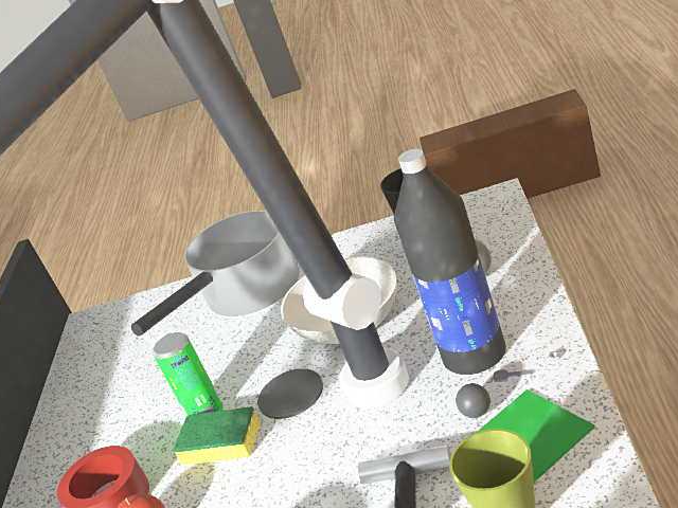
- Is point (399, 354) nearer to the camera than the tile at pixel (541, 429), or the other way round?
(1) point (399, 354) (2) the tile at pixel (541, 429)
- (2) the tile at pixel (541, 429)
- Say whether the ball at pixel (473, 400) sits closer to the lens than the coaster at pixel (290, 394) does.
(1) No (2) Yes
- (2) Yes
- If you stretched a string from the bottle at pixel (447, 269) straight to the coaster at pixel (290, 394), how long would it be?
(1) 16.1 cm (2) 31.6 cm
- (2) 31.6 cm
